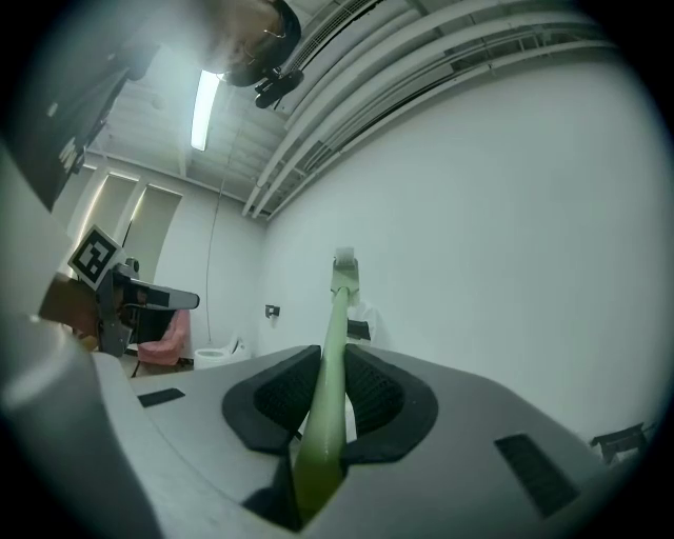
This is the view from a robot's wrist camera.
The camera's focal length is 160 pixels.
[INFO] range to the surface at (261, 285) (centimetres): 224.4
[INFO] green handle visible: Yes.
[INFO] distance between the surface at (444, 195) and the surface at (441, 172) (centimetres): 14.7
